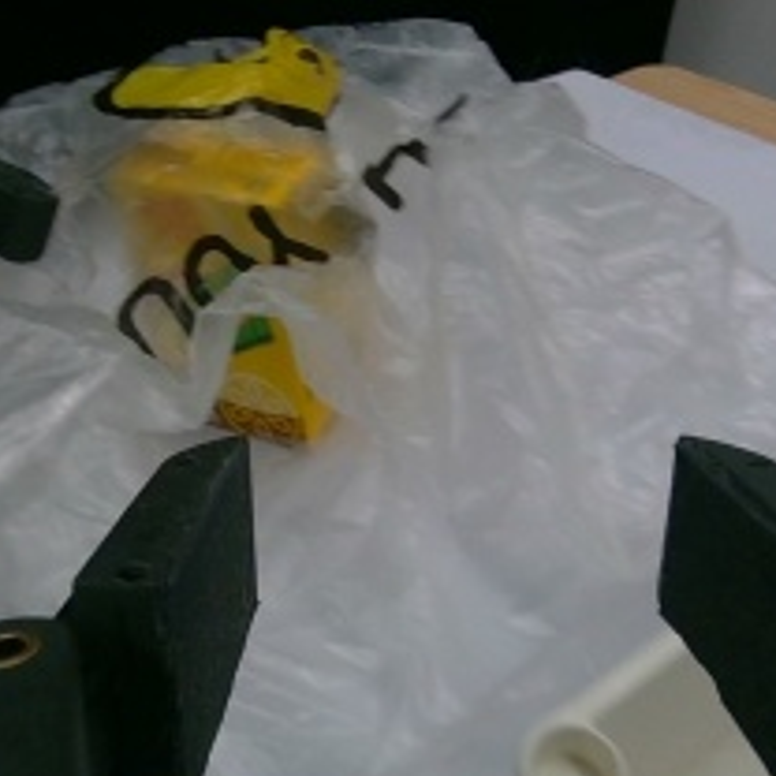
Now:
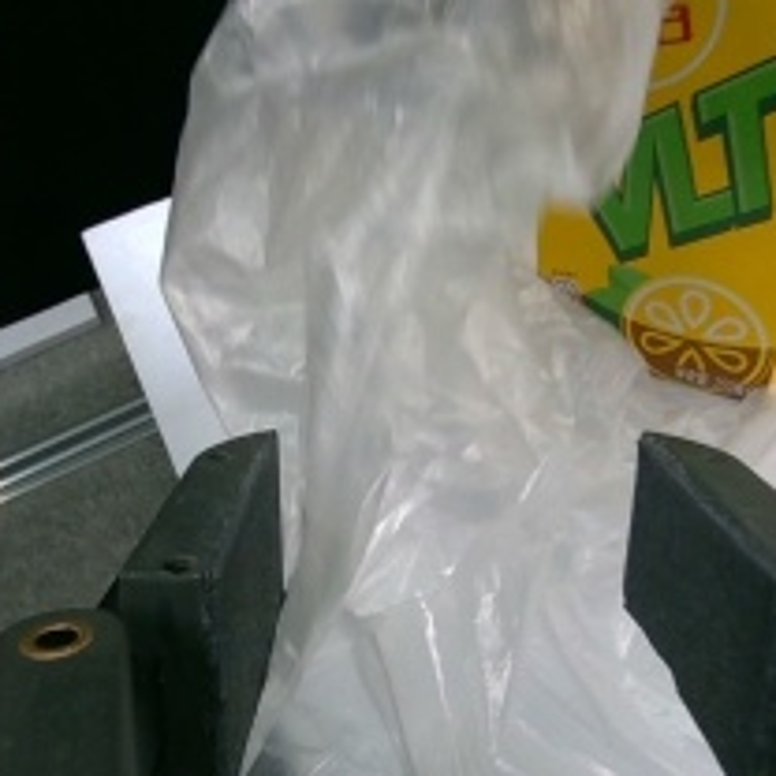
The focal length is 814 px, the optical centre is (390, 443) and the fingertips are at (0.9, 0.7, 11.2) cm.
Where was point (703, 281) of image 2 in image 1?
[253, 376]
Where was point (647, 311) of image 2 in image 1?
[228, 393]
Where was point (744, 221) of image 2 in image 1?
[262, 342]
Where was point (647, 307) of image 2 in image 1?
[227, 391]
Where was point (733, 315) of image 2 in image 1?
[273, 396]
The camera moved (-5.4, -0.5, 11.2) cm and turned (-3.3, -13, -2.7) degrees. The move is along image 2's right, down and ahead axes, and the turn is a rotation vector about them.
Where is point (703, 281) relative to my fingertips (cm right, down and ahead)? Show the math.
Same point in image 1: (253, 376)
Lens distortion: small
With the camera's turn undone = (253, 376) rotated by (3.3, 13, 2.7) degrees = (443, 327)
Parallax in x = 443 - 703 = -260 px
Pixels from centre = 443 - 390 = 53 px
Depth = (focal length × move right - pixels from centre × move ahead) / parallax = (814 × (-5.4) - 53 × 11.2) / (-260) = (-4395.6 - 593.6) / (-260) = -4989.2 / (-260) = 19.2 cm
Right of the camera = (x - centre x) × depth / focal length = (703 - 390) × 19.2 / 814 = 7.4 cm
Down from the camera = (y - centre y) × depth / focal length = (281 - 443) × 19.2 / 814 = -3.8 cm
From the fingertips = (right, down, depth) - fingertips = (7.4, -3.8, 19.2) - (0.9, 0.7, 11.2) = (6.5, -4.5, 8.0) cm
Between the fingers? no
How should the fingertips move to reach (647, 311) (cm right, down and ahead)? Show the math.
Same point in image 1: (228, 393)
Lens distortion: small
With the camera's turn undone = (228, 393) rotated by (3.3, 13, 2.7) degrees = (418, 344)
Parallax in x = 418 - 647 = -229 px
Pixels from centre = 418 - 390 = 28 px
Depth = (focal length × move right - pixels from centre × move ahead) / parallax = (814 × (-5.4) - 28 × 11.2) / (-229) = (-4395.6 - 313.6) / (-229) = -4709.2 / (-229) = 20.6 cm
Right of the camera = (x - centre x) × depth / focal length = (647 - 390) × 20.6 / 814 = 6.5 cm
Down from the camera = (y - centre y) × depth / focal length = (311 - 443) × 20.6 / 814 = -3.3 cm
From the fingertips = (right, down, depth) - fingertips = (6.5, -3.3, 20.6) - (0.9, 0.7, 11.2) = (5.6, -4.0, 9.4) cm
Between the fingers? no
